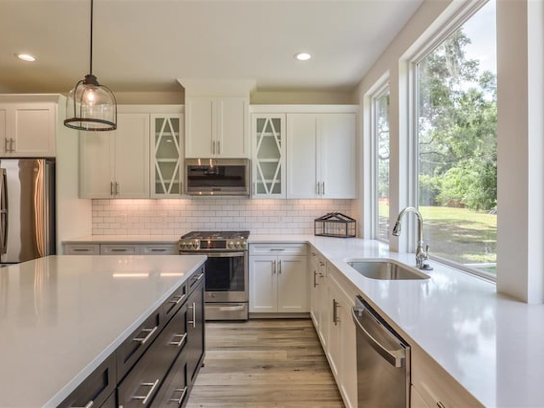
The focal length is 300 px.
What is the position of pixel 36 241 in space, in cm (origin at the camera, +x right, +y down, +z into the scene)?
(-239, 38, 301)

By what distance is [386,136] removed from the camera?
3.09 m

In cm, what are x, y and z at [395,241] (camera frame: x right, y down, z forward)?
(106, 32, 257)

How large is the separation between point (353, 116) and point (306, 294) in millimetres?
2169

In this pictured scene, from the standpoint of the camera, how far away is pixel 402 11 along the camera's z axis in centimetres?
217

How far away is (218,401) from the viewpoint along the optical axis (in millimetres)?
2019

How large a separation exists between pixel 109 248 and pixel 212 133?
174 cm

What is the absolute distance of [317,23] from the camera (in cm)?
232

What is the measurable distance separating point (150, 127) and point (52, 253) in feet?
5.68

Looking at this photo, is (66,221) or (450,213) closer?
(450,213)

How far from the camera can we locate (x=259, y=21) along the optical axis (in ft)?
7.49

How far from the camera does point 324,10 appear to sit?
84.8 inches

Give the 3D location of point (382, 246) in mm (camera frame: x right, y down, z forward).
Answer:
(1084, 411, 2923)

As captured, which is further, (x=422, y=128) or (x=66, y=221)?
(x=66, y=221)

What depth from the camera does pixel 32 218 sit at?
9.83 ft

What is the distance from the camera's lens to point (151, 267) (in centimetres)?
194

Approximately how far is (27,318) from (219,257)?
7.16ft

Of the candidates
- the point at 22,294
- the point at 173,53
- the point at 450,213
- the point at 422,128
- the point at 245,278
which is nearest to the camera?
the point at 22,294

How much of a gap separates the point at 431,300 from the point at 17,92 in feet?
15.9

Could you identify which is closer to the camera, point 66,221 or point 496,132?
point 496,132

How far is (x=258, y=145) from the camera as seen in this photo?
356 centimetres

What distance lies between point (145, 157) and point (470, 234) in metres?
3.28

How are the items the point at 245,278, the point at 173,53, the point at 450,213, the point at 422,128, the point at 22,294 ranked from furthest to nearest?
the point at 245,278 → the point at 173,53 → the point at 422,128 → the point at 450,213 → the point at 22,294
